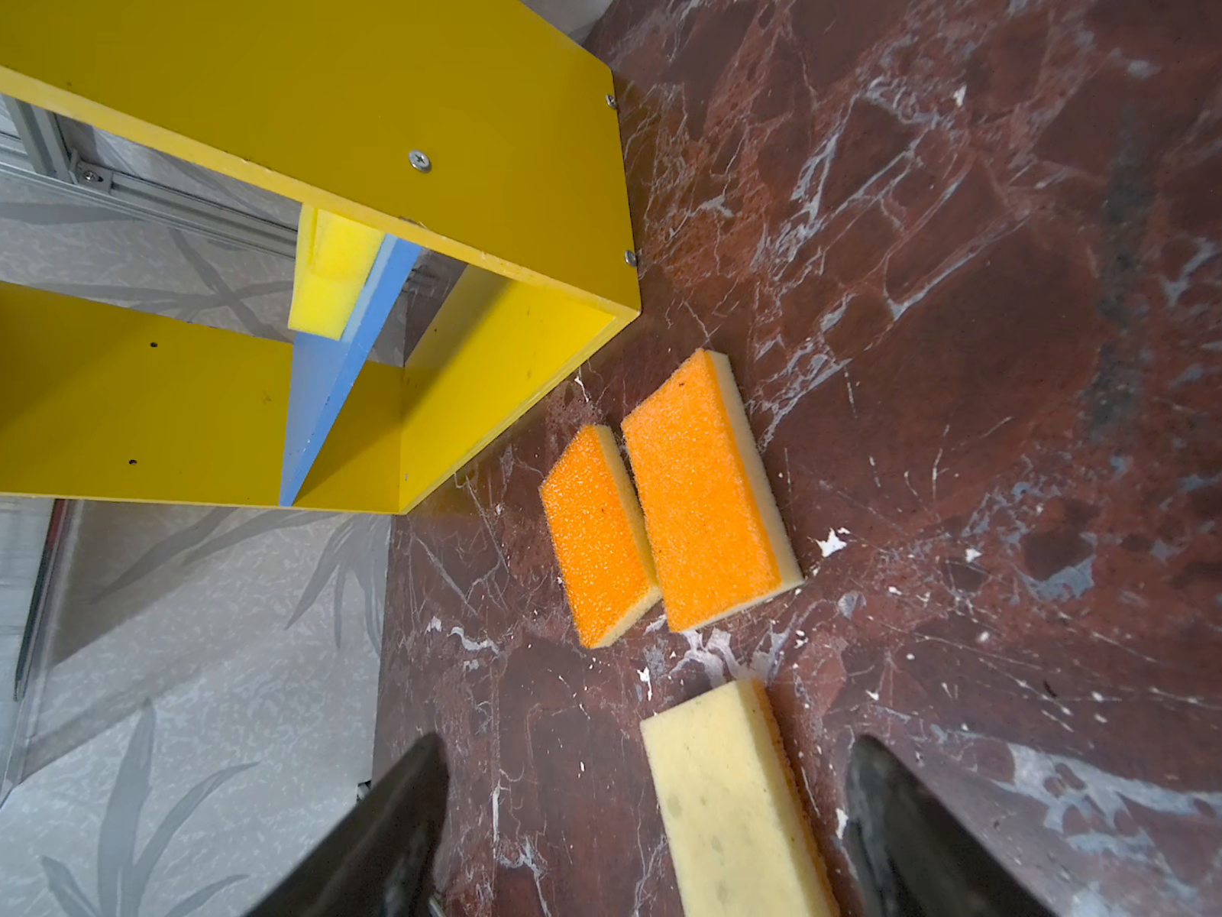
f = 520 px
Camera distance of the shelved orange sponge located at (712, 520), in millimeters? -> Around 240 millimeters.
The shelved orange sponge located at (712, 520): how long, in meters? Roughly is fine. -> Around 0.11 meters.
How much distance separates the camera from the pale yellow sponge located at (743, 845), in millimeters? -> Around 208 millimeters.
